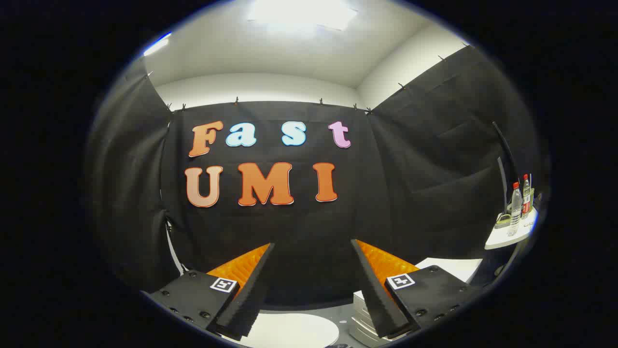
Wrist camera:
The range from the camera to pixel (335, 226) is 115 centimetres.
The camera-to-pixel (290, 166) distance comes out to 120 centimetres.
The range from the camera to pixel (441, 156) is 88 centimetres.
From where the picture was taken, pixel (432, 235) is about 84 centimetres away.
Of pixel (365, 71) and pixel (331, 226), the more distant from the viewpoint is pixel (365, 71).
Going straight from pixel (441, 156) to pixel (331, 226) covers 104 centimetres.
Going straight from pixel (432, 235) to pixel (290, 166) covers 123 centimetres.
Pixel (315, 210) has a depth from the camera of 115 centimetres.
